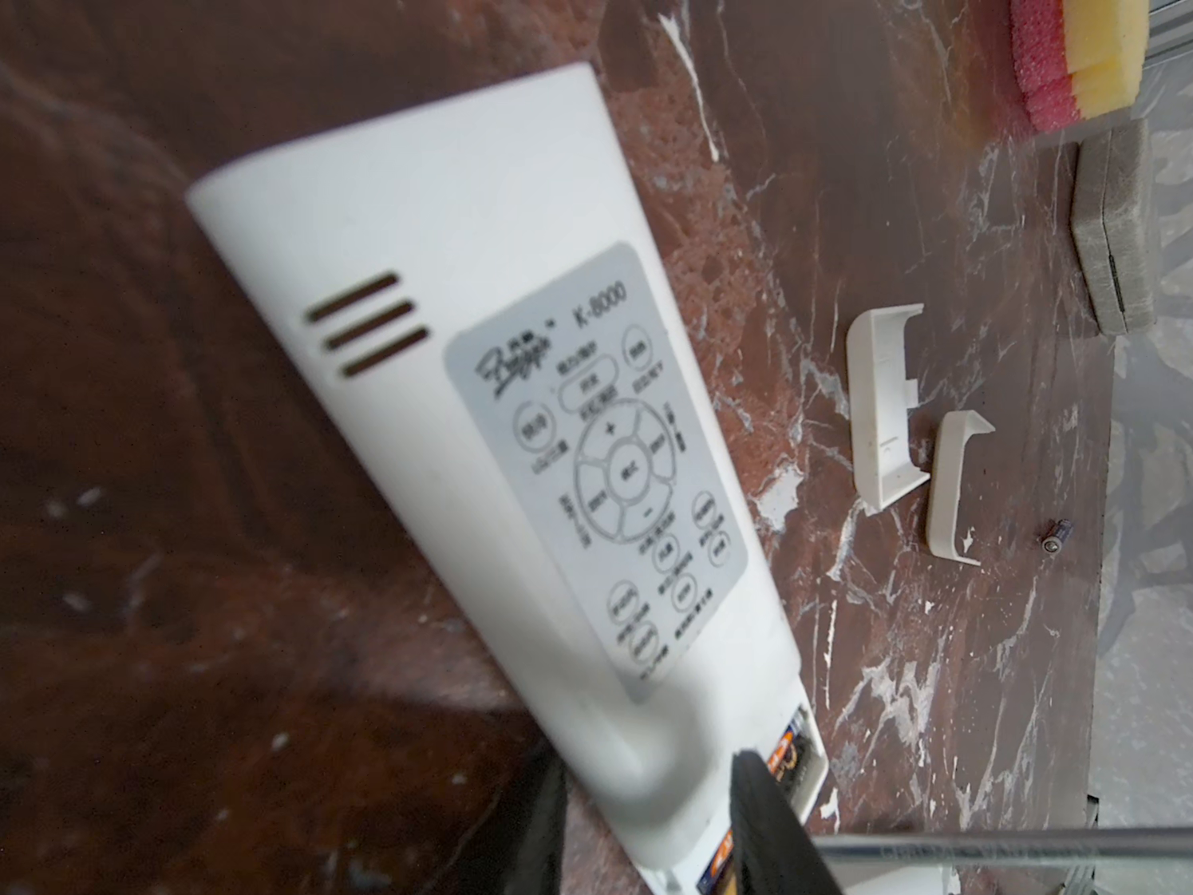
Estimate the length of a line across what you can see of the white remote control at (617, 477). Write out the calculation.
Actual span: about 15.3 cm
Opposite edges: (375, 119), (823, 781)
Span in the image = sqrt((823 - 375)^2 + (781 - 119)^2) = 799 px
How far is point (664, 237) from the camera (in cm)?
11.0
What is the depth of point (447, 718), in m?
0.08
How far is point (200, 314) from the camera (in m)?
0.06
